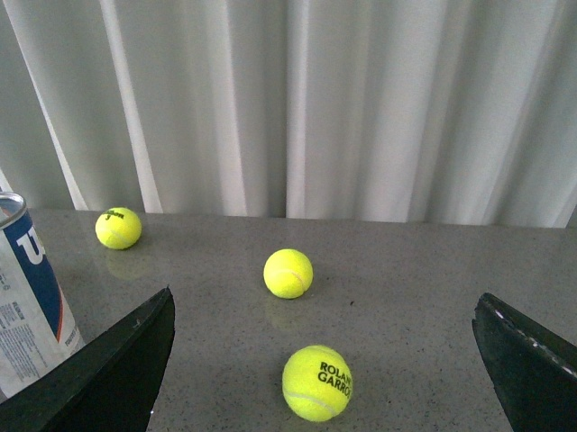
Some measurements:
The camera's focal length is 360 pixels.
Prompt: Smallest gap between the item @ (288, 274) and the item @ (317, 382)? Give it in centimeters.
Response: 12.9

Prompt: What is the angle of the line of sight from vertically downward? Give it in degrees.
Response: 62

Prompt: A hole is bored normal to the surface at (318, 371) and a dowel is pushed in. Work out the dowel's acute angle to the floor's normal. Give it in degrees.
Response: 16

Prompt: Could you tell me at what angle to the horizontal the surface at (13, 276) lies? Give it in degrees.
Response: 88

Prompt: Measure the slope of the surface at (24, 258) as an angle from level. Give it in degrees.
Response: 89

